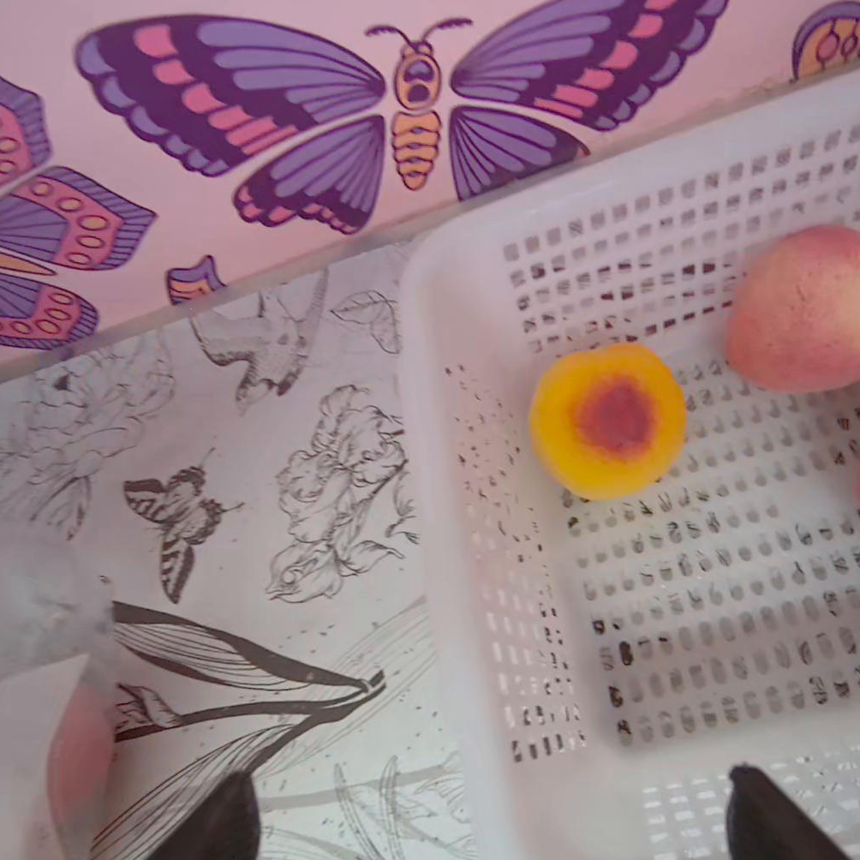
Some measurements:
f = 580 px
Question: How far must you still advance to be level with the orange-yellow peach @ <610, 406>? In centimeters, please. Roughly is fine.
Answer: 18 centimeters

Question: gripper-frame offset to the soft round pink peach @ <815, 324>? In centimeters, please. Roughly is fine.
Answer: 14 centimeters right, 3 centimeters up, 19 centimeters forward

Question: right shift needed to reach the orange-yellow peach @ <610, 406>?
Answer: Yep

